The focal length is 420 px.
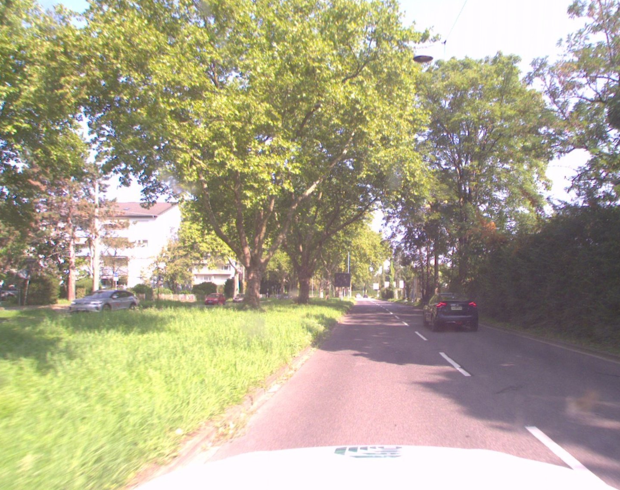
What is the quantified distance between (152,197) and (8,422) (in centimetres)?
2421

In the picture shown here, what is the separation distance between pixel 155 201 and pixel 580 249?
23.8 metres

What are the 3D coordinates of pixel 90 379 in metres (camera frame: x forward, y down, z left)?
(5.41, 1.66, 2.66)

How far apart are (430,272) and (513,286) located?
27.6 metres

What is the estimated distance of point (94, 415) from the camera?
4157 millimetres

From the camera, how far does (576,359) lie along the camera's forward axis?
8.77 m

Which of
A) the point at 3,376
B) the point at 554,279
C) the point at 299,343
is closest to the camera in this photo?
the point at 3,376

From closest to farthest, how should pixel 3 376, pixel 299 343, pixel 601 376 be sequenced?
pixel 3 376 → pixel 601 376 → pixel 299 343

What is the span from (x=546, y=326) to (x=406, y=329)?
581cm

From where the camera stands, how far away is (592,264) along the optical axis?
10.3m

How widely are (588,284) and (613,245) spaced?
148 centimetres

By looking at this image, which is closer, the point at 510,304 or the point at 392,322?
the point at 510,304

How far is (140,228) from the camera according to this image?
65900 mm

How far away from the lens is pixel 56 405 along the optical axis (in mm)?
4606

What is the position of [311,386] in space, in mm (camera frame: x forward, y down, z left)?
(7073, 2424, -60)

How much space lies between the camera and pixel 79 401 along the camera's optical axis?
4.24m

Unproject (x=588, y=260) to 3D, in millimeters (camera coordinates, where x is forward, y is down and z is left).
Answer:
(10429, 385, -7567)

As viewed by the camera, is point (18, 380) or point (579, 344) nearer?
point (18, 380)

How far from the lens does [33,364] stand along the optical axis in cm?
594

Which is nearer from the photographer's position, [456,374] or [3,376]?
[3,376]

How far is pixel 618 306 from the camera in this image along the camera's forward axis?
9136mm

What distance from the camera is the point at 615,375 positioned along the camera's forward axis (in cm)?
689

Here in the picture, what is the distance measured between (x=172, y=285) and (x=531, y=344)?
54815 millimetres
